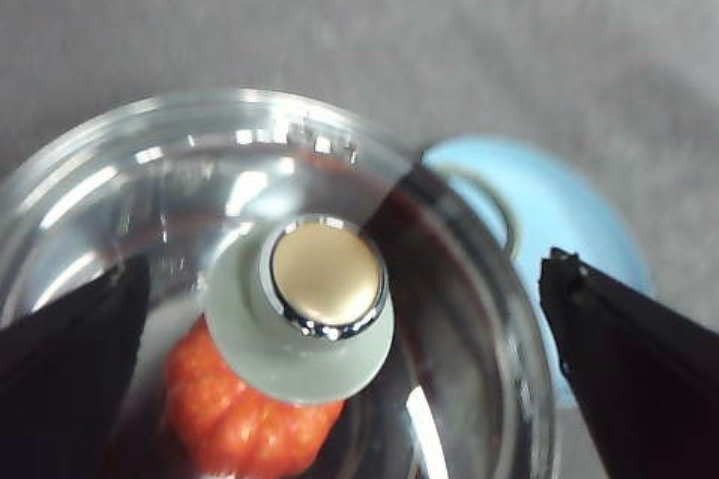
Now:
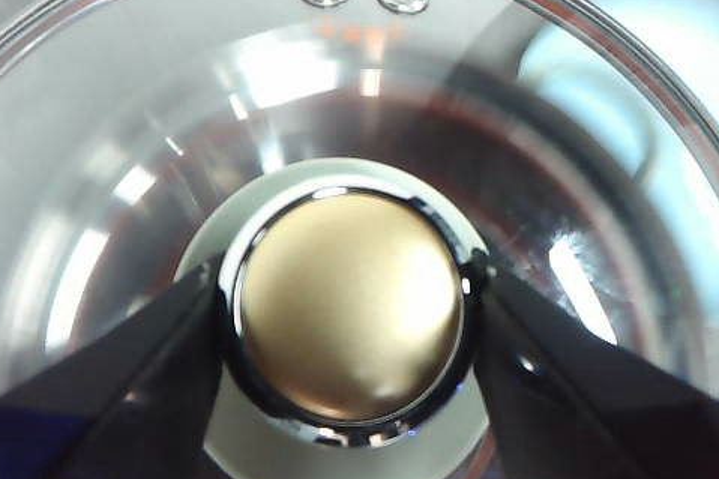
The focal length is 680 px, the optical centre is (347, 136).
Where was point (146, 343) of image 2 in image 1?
on the gripper
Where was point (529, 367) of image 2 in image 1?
on the gripper
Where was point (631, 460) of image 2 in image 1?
on the gripper
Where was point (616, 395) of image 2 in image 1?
on the gripper
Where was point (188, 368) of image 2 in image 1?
on the gripper
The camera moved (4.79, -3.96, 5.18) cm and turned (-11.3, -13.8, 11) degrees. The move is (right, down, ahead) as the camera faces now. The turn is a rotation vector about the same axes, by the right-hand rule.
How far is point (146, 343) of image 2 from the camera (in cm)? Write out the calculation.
Match in image 1: it moves with the camera, so can't triangulate
Depth ~ 9.4 cm
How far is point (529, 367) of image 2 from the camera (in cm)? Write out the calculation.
Match in image 1: it moves with the camera, so can't triangulate
Depth ~ 9.3 cm
